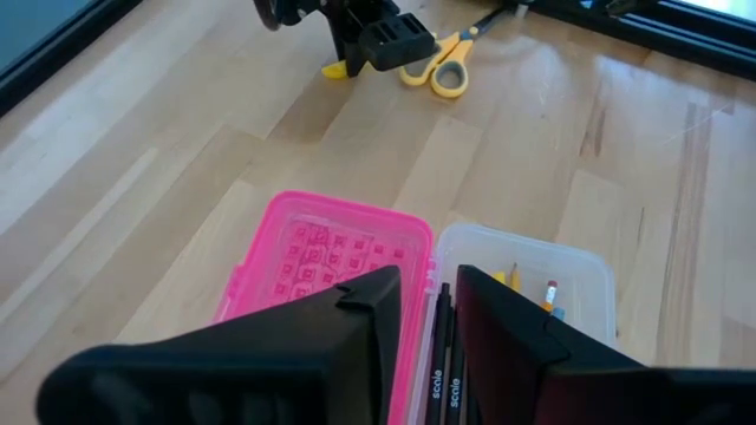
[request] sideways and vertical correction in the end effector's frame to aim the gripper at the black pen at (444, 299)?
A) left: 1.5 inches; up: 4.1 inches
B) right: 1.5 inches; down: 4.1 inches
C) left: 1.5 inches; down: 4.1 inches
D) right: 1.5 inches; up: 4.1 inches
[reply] B
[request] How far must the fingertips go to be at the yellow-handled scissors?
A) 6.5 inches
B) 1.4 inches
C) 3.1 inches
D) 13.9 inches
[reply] D
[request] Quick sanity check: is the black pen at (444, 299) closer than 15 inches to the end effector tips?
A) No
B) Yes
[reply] B
